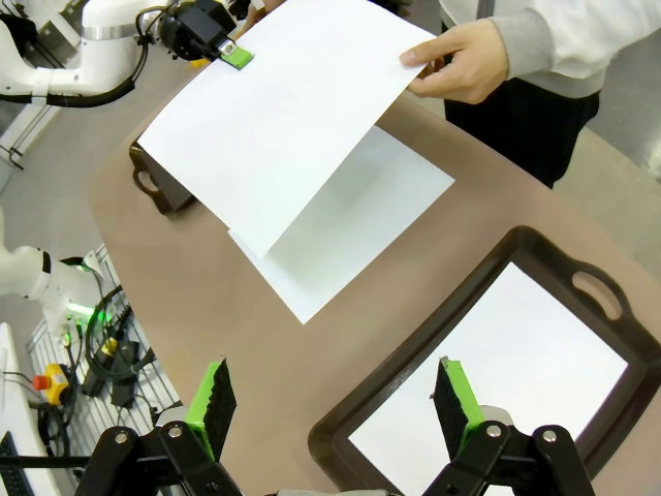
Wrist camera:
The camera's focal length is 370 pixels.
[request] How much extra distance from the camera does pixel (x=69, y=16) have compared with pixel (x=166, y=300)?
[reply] about 186.5 cm
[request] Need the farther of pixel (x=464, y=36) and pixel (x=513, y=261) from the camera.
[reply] pixel (x=513, y=261)
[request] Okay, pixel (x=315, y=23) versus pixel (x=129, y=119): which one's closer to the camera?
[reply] pixel (x=315, y=23)
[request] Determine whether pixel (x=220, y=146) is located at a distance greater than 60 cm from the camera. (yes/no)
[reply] no
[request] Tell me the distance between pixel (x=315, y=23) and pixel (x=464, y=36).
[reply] about 16.9 cm
